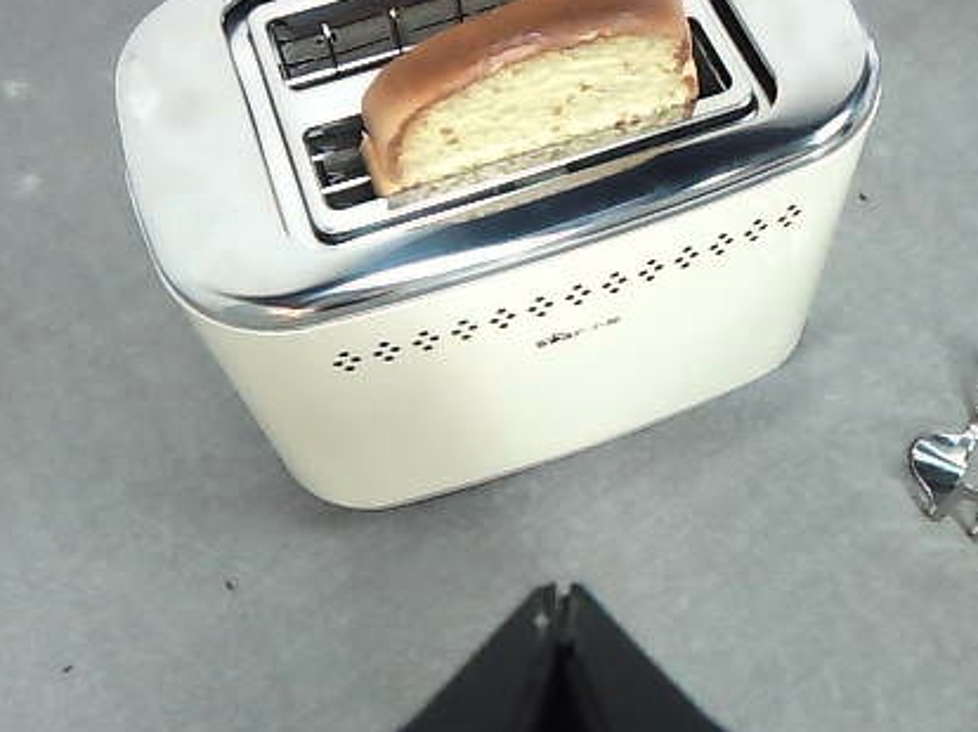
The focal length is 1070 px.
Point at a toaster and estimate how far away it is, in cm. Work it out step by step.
Location: (428, 343)
Edges: (166, 286), (876, 64)
Apparent size = √((876 − 166)² + (286 − 64)²) = 744 px
Actual size ≈ 23.3 cm
Depth = focal length × actual size / apparent size = 1070 × 23.3 / 744 = 33.5 cm
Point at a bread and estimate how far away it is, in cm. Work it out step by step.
Location: (570, 69)
Edges: (367, 131), (689, 29)
Apparent size = √((689 − 367)² + (131 − 29)²) = 338 px
Actual size ≈ 9.8 cm
Depth = focal length × actual size / apparent size = 1070 × 9.8 / 338 = 31.0 cm
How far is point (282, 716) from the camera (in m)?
0.443
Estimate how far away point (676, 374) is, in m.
0.439
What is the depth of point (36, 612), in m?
0.466
